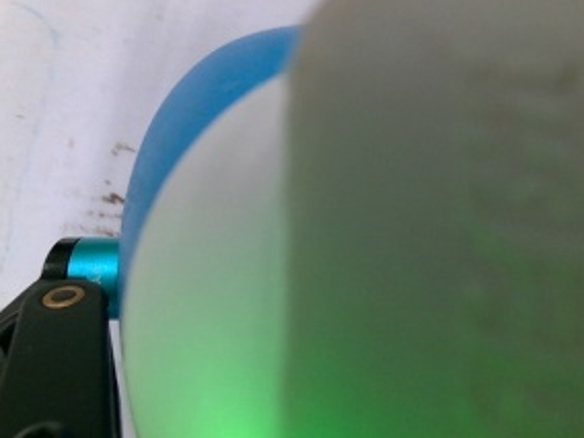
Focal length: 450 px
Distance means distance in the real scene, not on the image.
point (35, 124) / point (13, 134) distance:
0.016 m
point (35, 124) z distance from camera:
0.280 m
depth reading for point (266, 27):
0.294 m
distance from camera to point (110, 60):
0.287 m
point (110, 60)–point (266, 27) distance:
0.106 m
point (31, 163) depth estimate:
0.278 m
